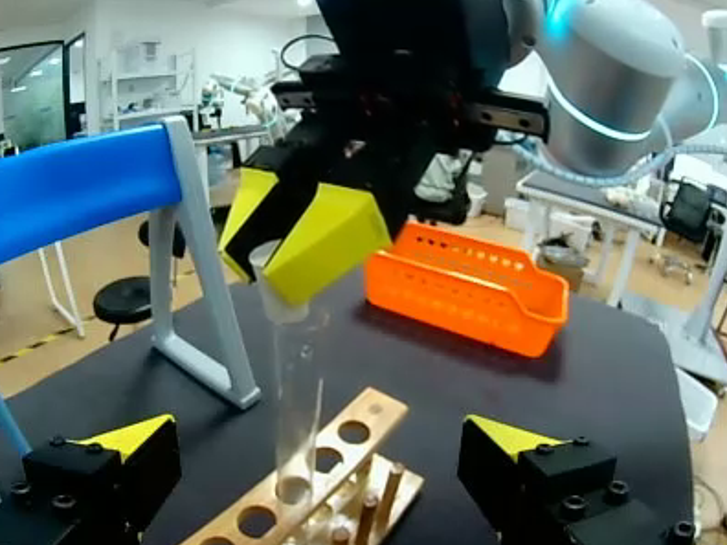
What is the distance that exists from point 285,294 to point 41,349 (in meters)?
2.039

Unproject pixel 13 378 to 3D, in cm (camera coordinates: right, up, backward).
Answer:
(-157.1, -49.0, -119.0)

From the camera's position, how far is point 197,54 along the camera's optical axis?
4290mm

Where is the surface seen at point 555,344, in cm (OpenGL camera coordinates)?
(27.4, -9.9, -50.0)

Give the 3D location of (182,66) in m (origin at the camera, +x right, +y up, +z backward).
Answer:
(-2.279, 2.730, -4.188)

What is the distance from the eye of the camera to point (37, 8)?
2.525 meters

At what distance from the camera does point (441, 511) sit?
0.891ft

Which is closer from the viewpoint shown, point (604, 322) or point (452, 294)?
point (452, 294)

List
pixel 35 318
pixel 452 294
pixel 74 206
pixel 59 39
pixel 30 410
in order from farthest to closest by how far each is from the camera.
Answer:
pixel 59 39 → pixel 35 318 → pixel 452 294 → pixel 30 410 → pixel 74 206

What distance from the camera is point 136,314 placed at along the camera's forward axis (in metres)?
1.168

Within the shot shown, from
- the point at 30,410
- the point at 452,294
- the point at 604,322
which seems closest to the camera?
the point at 30,410

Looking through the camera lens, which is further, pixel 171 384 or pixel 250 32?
pixel 250 32

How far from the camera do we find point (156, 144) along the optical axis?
10.53 inches

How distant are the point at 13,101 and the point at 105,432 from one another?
588.6 centimetres

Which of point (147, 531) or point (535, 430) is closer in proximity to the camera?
point (147, 531)

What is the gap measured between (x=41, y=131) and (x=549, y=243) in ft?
20.225

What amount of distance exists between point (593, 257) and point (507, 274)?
3.076 m

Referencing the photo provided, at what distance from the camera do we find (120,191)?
243 mm

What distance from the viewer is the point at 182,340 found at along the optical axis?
42.1 cm

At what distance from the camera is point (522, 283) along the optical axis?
570 millimetres

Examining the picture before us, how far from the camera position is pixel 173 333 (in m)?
0.423

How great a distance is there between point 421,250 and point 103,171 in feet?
1.630

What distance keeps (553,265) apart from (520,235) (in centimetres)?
134.1
